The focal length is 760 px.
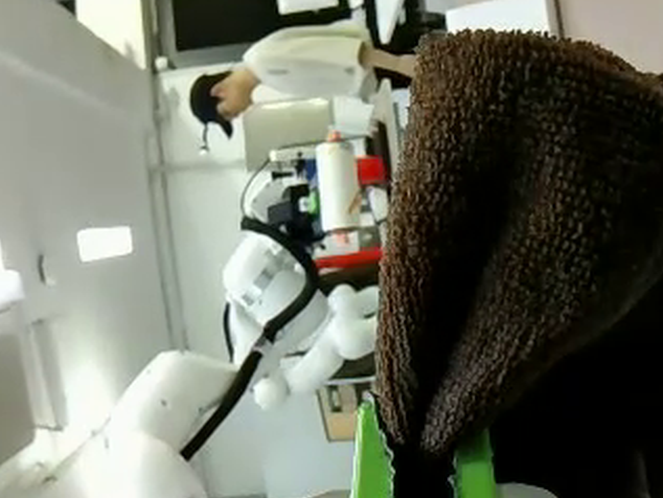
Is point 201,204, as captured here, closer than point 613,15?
No

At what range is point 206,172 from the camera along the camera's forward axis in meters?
5.47

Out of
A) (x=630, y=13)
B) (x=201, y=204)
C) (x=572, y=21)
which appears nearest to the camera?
(x=630, y=13)

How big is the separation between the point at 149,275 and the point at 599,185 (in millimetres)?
5343

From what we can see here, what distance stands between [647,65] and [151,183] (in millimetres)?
5215

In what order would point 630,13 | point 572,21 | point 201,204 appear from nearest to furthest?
point 630,13, point 572,21, point 201,204

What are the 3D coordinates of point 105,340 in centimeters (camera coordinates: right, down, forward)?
(-130.2, 52.6, 424.8)

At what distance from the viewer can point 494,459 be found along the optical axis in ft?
0.42

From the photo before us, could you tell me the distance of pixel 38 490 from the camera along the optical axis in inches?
119.14

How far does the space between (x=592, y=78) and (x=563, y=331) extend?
0.04 metres

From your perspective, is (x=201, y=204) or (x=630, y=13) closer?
(x=630, y=13)

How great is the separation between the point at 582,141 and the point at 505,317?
3.0 centimetres

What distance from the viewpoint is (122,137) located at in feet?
16.49

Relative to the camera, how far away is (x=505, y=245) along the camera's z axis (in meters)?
0.12

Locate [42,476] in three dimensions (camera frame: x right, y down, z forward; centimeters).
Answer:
(-129.2, 100.8, 313.6)

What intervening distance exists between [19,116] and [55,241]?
0.66 metres

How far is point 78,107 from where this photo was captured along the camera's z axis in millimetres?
4286

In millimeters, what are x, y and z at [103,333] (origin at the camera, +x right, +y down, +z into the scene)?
(-1305, 486, 4219)

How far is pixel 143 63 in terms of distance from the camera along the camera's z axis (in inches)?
208.48

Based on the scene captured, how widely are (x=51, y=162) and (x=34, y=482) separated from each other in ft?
5.48

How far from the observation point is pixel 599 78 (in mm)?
104

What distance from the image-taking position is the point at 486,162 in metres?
0.11
